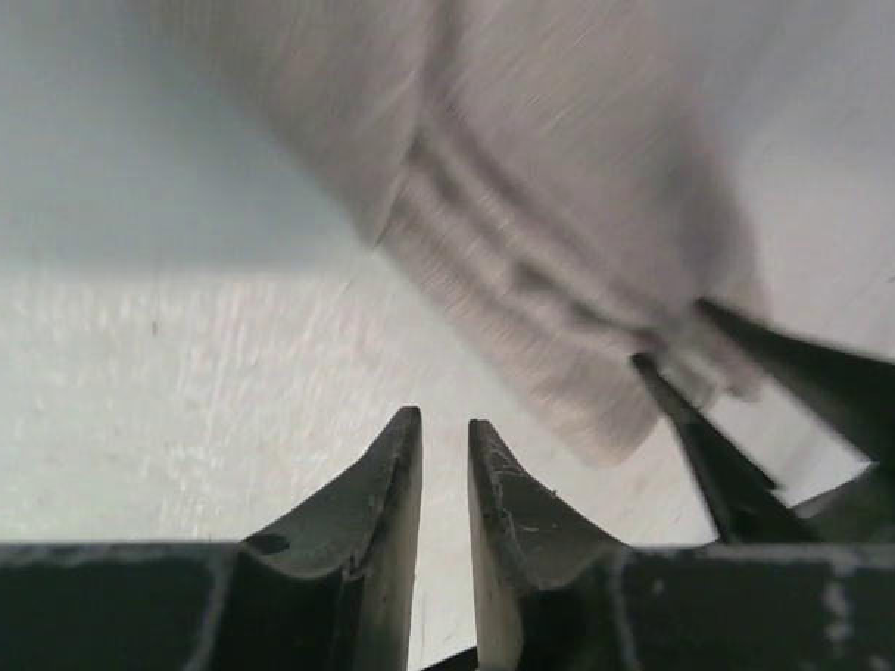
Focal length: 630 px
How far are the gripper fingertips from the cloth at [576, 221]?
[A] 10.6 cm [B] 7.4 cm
[B]
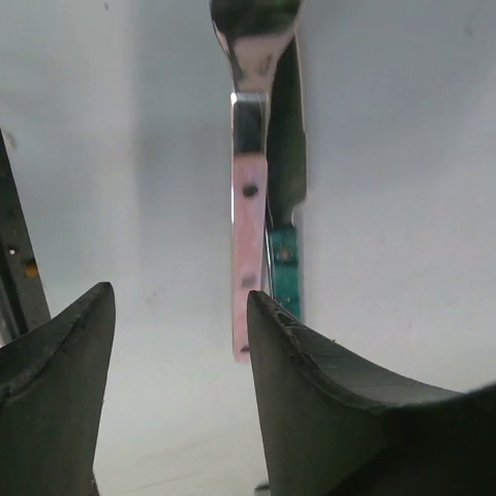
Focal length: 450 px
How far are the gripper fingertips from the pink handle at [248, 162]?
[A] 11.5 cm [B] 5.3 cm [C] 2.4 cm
[B]
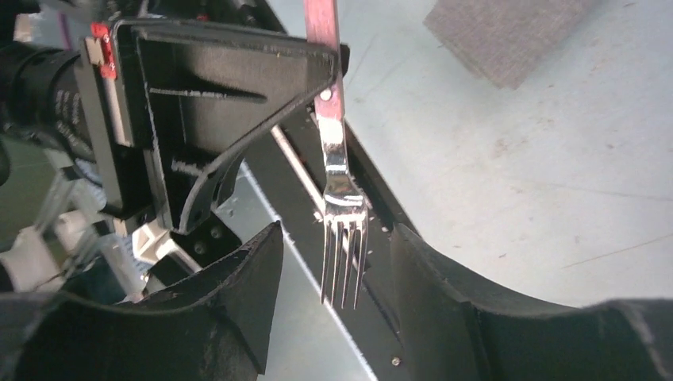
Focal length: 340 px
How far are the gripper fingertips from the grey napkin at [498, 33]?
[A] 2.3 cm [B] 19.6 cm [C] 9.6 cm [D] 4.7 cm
[B]
